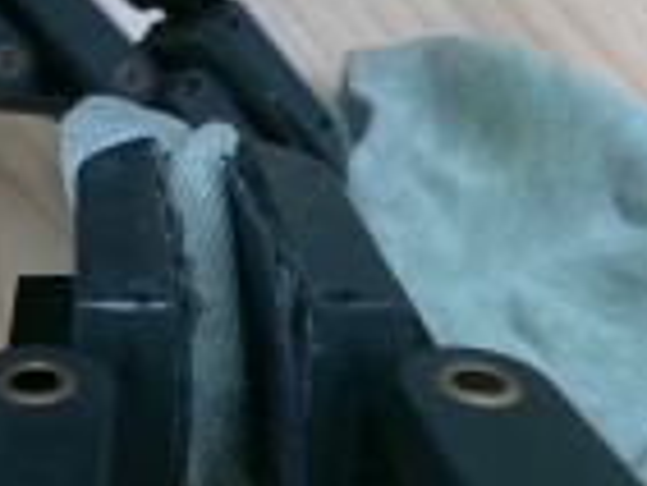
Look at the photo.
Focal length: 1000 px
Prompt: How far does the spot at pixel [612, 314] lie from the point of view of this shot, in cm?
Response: 20 centimeters.

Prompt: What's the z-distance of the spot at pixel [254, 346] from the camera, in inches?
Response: 4 inches.

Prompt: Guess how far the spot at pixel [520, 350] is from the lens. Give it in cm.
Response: 19 centimeters.

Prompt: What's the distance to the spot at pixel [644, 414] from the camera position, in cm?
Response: 19 centimeters.

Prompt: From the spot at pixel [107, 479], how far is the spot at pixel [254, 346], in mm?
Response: 33 millimeters.

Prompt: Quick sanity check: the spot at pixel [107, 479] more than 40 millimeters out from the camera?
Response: Yes.

